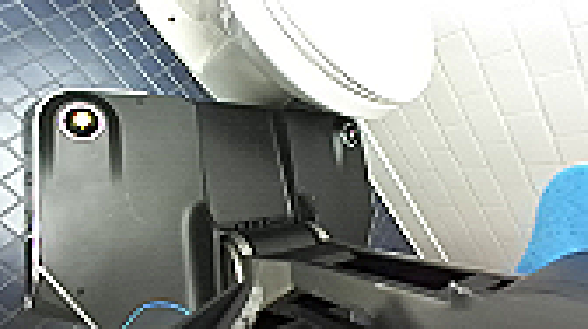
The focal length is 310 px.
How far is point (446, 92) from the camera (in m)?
0.787
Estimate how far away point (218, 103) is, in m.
0.632
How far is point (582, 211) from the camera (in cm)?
32.4
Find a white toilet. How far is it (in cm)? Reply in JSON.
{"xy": [337, 54], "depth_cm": 48.8}
